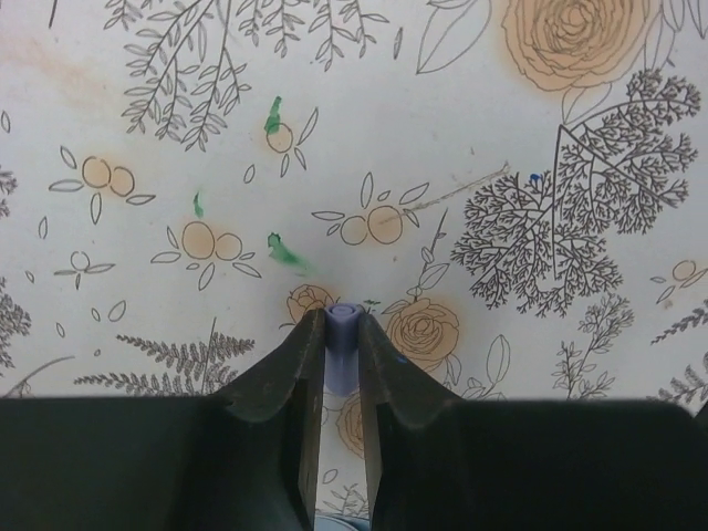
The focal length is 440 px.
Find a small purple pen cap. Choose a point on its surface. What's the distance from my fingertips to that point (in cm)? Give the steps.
Where the fingertips would meet: pixel (341, 322), depth ≈ 14.9 cm
Small purple pen cap: pixel (340, 315), depth ≈ 14.2 cm
Ahead = object depth − fingertip depth = 14.2 − 14.9 = -0.7 cm
Right of the fingertips ≈ 0.0 cm
Down from the fingertips ≈ -0.3 cm
Distance = √(ahead² + right² + down²) = √((-0.7)² + 0.0² + (-0.3)²) = 0.8 cm
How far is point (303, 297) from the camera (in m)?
0.15
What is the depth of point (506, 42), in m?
0.12
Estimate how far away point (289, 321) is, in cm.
15.2
